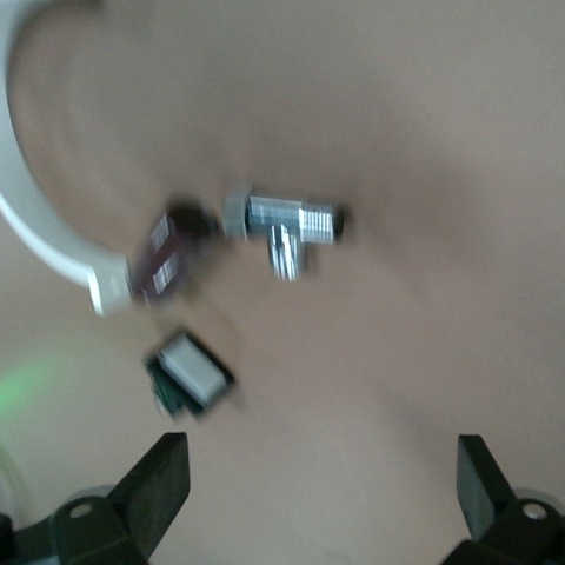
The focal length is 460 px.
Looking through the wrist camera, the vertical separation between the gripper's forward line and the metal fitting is 8.7 centimeters up.
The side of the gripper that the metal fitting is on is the left.
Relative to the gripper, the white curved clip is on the left.
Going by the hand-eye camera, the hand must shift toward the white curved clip up.
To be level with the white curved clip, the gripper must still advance 12.9 centimeters.
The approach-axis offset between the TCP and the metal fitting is 5.6 centimeters.
